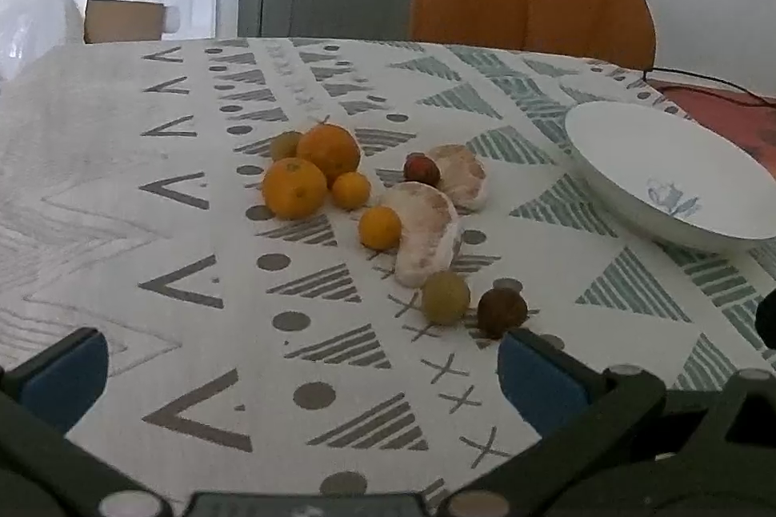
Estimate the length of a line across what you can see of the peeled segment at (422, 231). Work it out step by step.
True size ~ 3.5 cm
Endpoints: (401, 236), (459, 225)
Size in pixels = sqrt((459 - 401)**2 + (236 - 225)**2) = 59 px
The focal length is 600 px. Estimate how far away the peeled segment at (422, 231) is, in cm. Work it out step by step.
Distance = focal length * true size / size in pixels = 600 * 3.5 / 59 = 35.6 cm
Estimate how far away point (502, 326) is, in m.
0.281
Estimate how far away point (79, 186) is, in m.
0.368
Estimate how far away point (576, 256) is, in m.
0.346
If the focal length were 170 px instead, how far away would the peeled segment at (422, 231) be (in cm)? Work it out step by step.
Distance = focal length * true size / size in pixels = 170 * 3.5 / 59 = 10.1 cm
